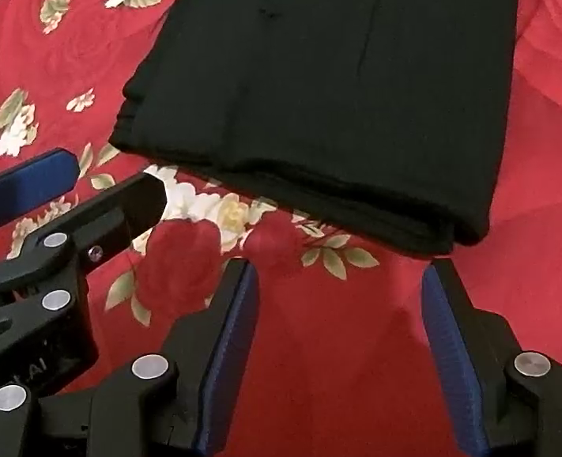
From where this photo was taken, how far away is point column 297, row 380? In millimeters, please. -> It's about 195 mm away.
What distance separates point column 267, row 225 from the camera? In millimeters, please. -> Estimated at 223 mm.
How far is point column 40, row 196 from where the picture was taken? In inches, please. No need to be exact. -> Point column 40, row 196 sits about 7 in away.
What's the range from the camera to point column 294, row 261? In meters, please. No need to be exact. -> 0.21 m.
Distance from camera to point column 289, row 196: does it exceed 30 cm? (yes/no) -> no
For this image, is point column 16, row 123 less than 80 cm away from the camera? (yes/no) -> yes
